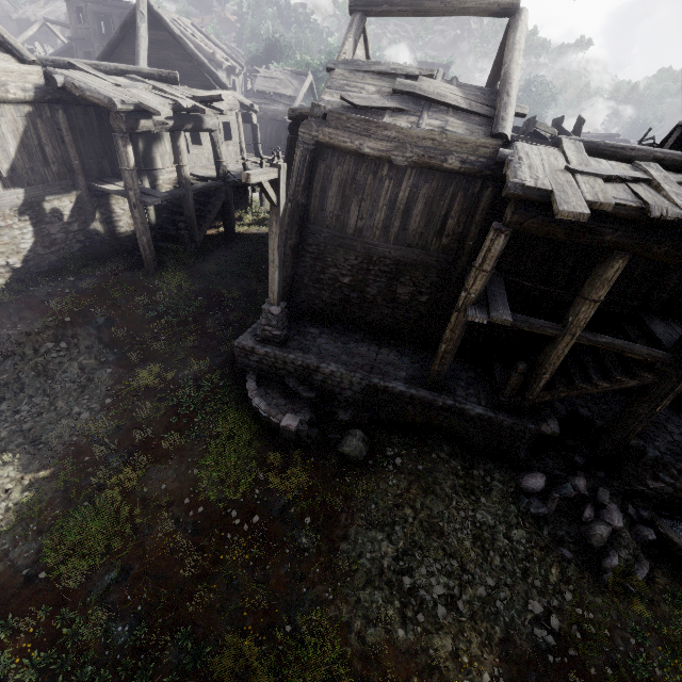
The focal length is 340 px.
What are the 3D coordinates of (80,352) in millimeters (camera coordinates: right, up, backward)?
(-7706, -331, -10086)

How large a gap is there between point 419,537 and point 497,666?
239 cm

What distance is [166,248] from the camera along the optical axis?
1427 centimetres

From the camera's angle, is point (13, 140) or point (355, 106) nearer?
point (355, 106)

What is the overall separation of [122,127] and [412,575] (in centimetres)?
1404

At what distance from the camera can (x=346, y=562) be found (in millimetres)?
7242

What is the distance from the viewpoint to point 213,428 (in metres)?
8.88

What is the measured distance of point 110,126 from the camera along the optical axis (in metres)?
11.8

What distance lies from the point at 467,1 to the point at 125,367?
14.7 meters

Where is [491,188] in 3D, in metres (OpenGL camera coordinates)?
(3.70, 3.76, -8.38)

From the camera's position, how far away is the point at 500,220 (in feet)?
28.9

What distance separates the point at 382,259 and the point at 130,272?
889 cm

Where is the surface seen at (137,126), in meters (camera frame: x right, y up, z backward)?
(-6.15, 6.50, -10.33)

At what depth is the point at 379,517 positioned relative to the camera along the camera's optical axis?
26.0 feet

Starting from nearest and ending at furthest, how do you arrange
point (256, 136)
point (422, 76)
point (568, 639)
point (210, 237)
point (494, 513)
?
point (568, 639)
point (494, 513)
point (422, 76)
point (210, 237)
point (256, 136)

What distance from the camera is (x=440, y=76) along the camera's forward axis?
9.29 meters

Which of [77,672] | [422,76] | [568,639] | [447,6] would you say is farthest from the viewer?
[447,6]

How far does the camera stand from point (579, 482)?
8.42 m

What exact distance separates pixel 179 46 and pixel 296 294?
1514 cm

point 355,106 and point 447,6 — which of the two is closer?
point 355,106

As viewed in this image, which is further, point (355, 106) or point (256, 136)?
point (256, 136)

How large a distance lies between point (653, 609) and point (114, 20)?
4531 cm

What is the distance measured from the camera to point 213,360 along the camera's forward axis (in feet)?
35.6
